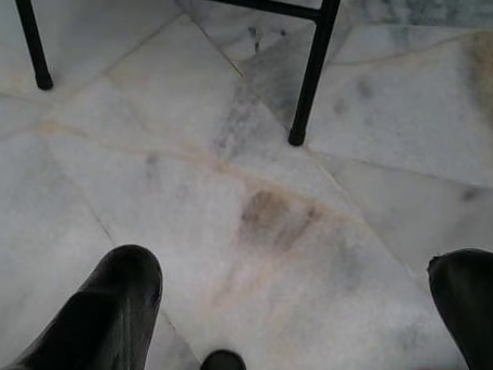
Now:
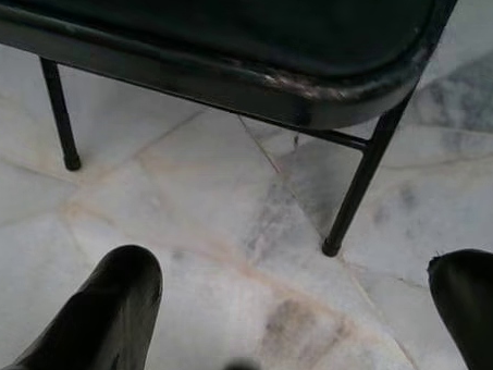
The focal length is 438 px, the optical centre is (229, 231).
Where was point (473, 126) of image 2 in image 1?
[418, 21]
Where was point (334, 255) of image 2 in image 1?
[300, 144]
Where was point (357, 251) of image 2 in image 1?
[322, 141]
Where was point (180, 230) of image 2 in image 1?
[153, 136]
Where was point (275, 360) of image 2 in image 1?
[253, 248]
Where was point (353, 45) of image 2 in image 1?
out of view
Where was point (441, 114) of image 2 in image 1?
[388, 13]
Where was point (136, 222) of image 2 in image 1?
[110, 133]
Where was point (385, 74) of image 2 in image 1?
out of view
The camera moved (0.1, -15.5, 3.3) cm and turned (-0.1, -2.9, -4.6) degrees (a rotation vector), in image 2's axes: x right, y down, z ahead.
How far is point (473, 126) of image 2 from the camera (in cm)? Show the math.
Match in image 1: (418, 21)
Lens distortion: small
Corrected for the turn = (418, 21) rotated by (0.1, 2.9, 4.6) degrees = (462, 32)
Shift in y = 32 - 126 = -94 px
Pixels from centre = 32 - 231 = -199 px
Depth = (focal length * move down - pixels from centre * move ahead) / shift = (438 * (-15.5) - (-199) * 3.3) / (-94) = (-6789 - (-656.7)) / (-94) = -6132.3 / (-94) = 65.2 cm
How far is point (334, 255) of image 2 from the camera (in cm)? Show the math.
Match in image 1: (300, 144)
Lens distortion: small
Corrected for the turn = (300, 144) rotated by (0.1, 2.9, 4.6) degrees = (330, 149)
Shift in y = 149 - 255 = -106 px
Pixels from centre = 149 - 231 = -82 px
Depth = (focal length * move down - pixels from centre * move ahead) / shift = (438 * (-15.5) - (-82) * 3.3) / (-106) = (-6789 - (-270.6)) / (-106) = -6518.4 / (-106) = 61.5 cm
